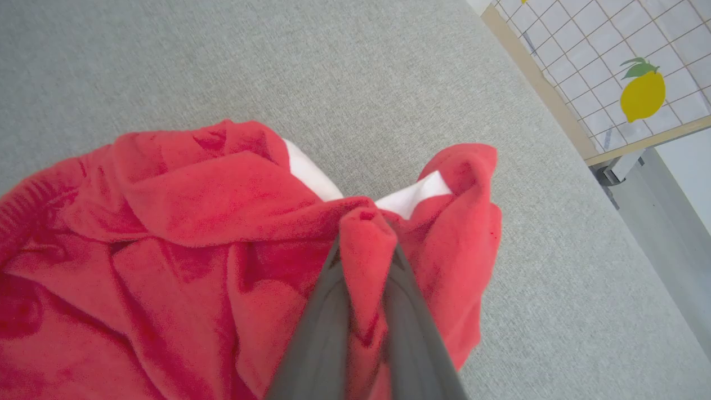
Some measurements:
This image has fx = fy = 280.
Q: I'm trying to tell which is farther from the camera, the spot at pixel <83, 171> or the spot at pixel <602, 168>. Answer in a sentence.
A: When the spot at pixel <83, 171> and the spot at pixel <602, 168> are compared by camera distance, the farther is the spot at pixel <602, 168>.
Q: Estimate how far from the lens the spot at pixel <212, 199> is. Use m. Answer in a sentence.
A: Looking through the camera, the spot at pixel <212, 199> is about 0.107 m away.
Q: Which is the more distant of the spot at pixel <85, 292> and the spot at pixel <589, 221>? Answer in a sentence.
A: Of the spot at pixel <85, 292> and the spot at pixel <589, 221>, the camera is farther from the spot at pixel <589, 221>.
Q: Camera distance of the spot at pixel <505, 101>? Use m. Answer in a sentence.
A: Looking through the camera, the spot at pixel <505, 101> is about 0.232 m away.
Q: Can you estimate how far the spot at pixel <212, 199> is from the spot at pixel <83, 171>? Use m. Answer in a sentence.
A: The distance separating the spot at pixel <83, 171> and the spot at pixel <212, 199> is roughly 0.078 m.
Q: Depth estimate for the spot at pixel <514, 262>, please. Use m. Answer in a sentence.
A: The z-distance from the camera to the spot at pixel <514, 262> is 0.196 m.
